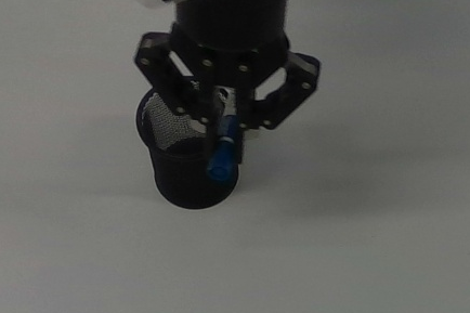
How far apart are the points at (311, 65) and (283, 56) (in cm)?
2.7
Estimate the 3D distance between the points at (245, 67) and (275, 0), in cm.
6.1
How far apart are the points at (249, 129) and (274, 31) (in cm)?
9.8
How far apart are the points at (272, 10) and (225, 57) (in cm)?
6.3
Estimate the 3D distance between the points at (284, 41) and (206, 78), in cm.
6.1
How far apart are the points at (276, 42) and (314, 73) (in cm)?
3.9
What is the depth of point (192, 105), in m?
0.713
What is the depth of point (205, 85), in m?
0.684
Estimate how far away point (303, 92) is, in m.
0.686
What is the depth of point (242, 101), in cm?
69.2
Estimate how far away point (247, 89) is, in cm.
68.2
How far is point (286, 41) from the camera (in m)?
0.675
